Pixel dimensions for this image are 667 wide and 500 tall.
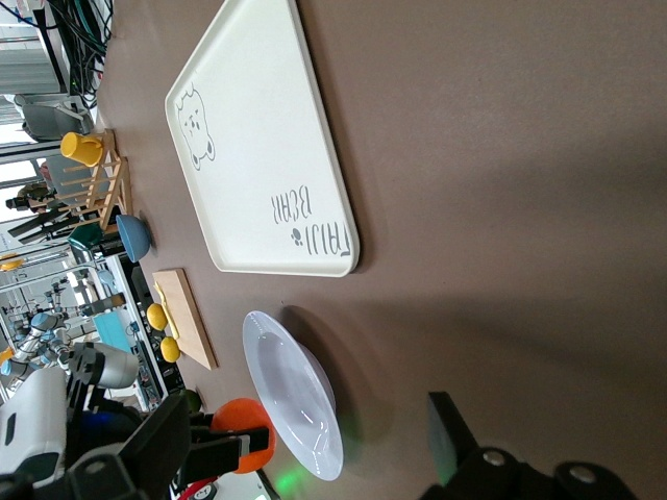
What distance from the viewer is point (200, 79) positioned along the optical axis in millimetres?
483

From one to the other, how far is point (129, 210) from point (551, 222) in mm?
1187

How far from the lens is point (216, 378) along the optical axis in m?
0.966

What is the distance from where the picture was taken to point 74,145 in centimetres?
100.6

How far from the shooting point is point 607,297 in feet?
0.626

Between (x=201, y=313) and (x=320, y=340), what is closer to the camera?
(x=320, y=340)

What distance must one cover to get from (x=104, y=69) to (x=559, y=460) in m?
1.075

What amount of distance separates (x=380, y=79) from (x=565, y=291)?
0.557 feet

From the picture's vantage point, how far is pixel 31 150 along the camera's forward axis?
49.04 inches

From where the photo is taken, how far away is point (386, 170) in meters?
0.285

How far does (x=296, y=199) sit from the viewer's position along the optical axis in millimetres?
390

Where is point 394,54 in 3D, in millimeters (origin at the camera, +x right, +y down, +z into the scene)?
(36, -122, 248)

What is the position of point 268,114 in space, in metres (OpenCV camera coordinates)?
(-0.064, -0.131, 0.381)

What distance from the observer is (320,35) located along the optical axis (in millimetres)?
296

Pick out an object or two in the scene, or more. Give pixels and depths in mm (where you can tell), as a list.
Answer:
- plate [296, 406]: 541 mm
- held orange [241, 415]

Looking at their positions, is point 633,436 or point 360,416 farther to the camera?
point 360,416

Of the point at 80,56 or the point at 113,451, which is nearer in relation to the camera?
the point at 113,451

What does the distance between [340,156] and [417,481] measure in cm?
30.8
